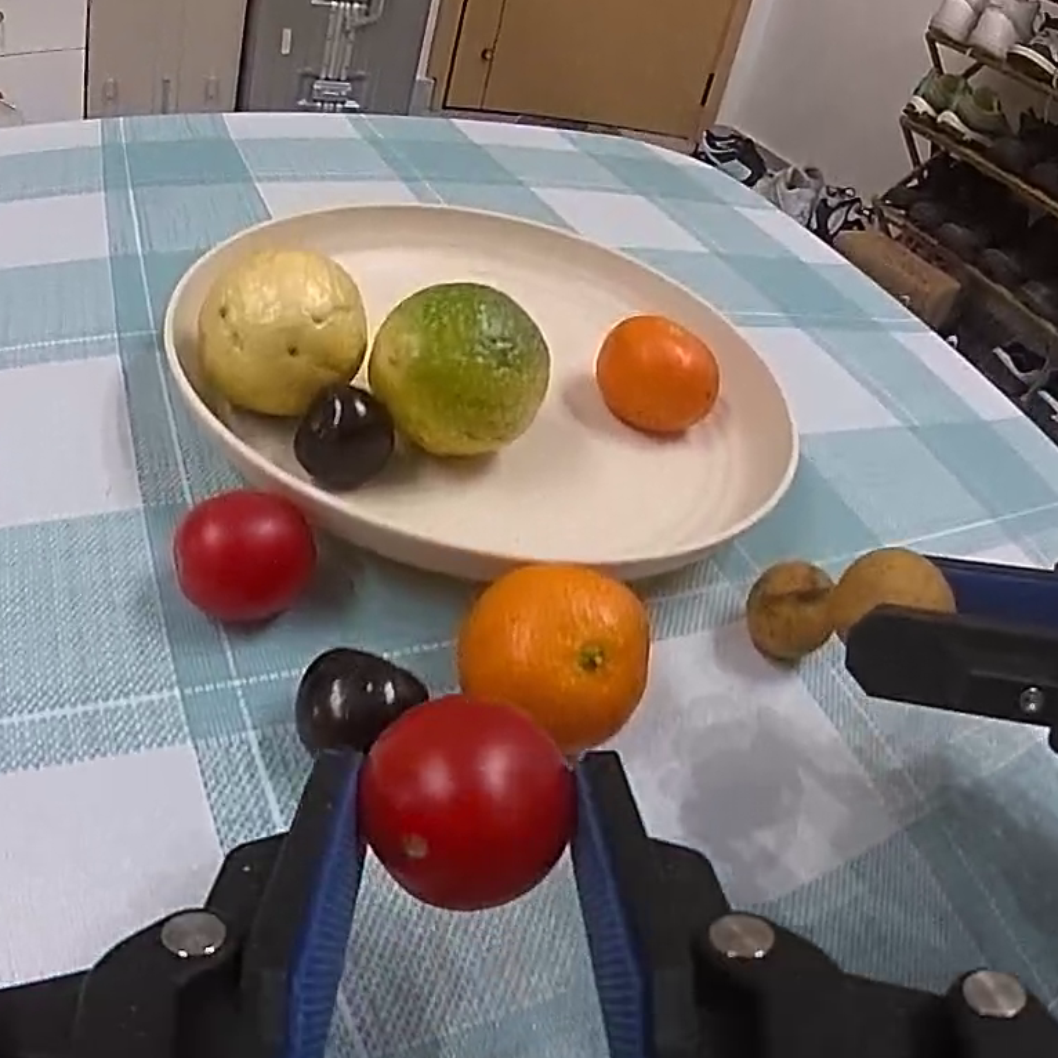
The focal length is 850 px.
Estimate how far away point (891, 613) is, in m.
0.150
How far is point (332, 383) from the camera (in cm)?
21.8
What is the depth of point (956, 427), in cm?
34.6
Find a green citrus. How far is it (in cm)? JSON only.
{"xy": [464, 369], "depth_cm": 20.9}
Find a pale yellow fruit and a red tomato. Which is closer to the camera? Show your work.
Pale yellow fruit: at (281, 332), depth ≈ 20.7 cm
Red tomato: at (467, 801), depth ≈ 10.5 cm
Depths: 10.5 < 20.7
Answer: red tomato
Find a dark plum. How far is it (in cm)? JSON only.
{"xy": [357, 698], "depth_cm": 15.8}
